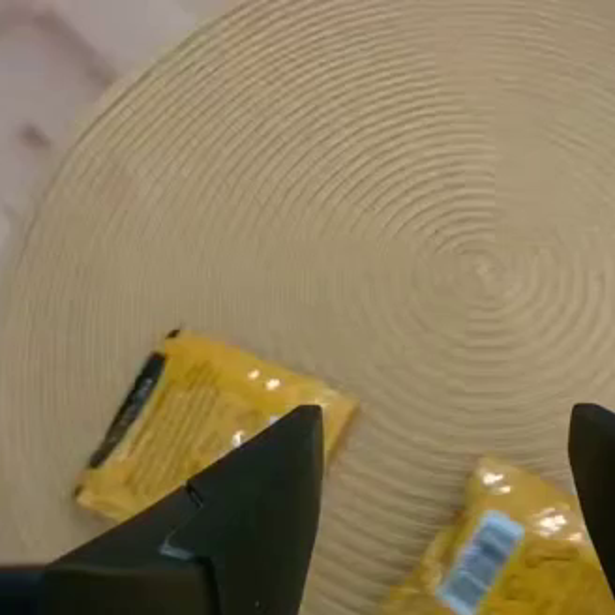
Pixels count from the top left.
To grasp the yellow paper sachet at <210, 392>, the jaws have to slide left.
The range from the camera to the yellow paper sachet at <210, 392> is 8.0 in.
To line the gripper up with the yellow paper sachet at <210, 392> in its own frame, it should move 2.9 in to the left and 1.3 in down.
